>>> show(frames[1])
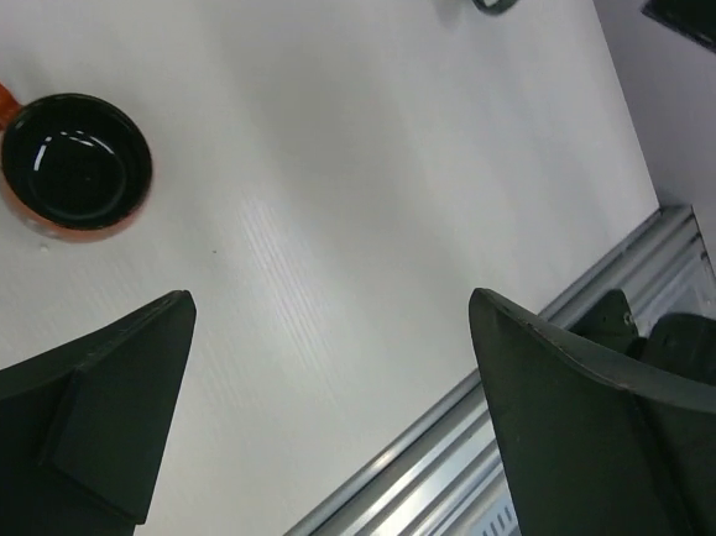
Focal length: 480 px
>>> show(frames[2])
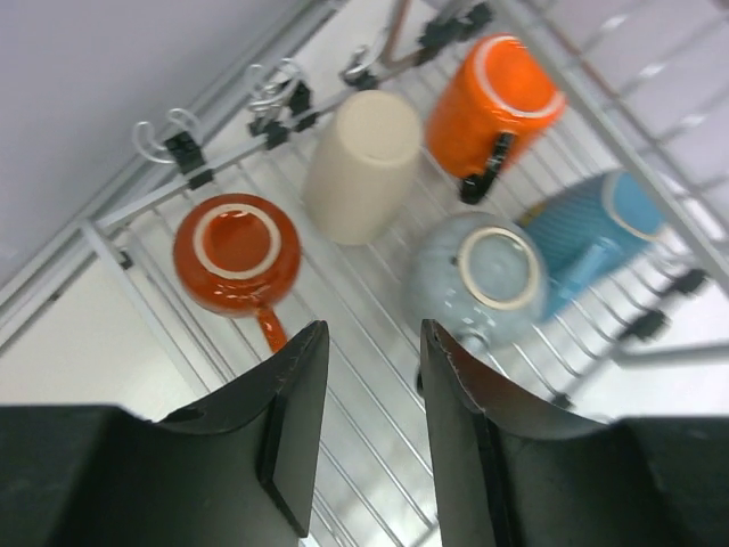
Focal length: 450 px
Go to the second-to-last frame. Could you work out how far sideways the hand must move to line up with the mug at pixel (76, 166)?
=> left: 15.3 centimetres
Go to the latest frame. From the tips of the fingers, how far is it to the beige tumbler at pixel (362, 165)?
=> ~13.6 centimetres
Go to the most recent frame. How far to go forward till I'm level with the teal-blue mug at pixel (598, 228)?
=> ~13.0 centimetres
